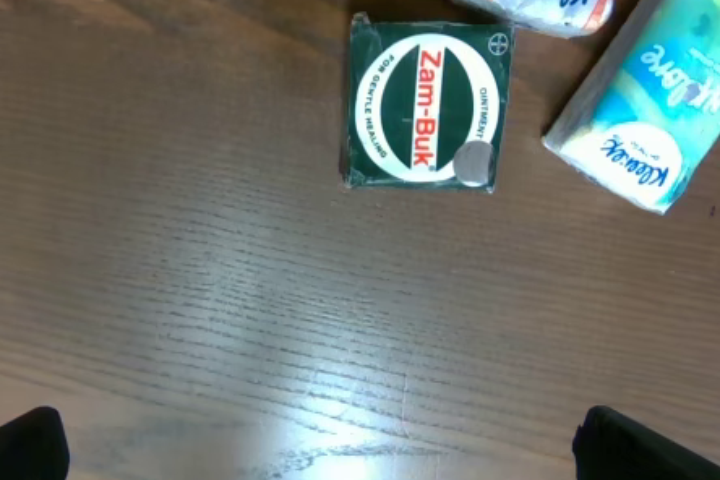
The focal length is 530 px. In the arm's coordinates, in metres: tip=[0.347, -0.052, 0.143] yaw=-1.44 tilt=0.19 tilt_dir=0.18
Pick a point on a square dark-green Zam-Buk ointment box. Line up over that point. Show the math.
Square dark-green Zam-Buk ointment box: at (428, 94)
Spot straight below the gripper: (316, 240)
Offset right in the picture ≈ 0.042 m
Offset up in the picture ≈ 0.063 m
Picture right, in the arm's axes = (cos(yaw), sin(yaw)) = (cos(-1.44), sin(-1.44)) = (0.130, -0.991)
Picture up, in the arm's axes = (-sin(yaw), cos(yaw)) = (0.991, 0.130)
Move = offset right × picture right + offset up × picture up = 0.042 × (0.130, -0.991) + 0.063 × (0.991, 0.130) = (0.068, -0.033) m
Target = tip + move = (0.347, -0.052) + (0.068, -0.033) = (0.415, -0.085) m
Distance to move = √(0.068² + (-0.033)²) = 0.076 m
Lined up already (within 0.02 m)? 0.076 ≥ 0.02, so no
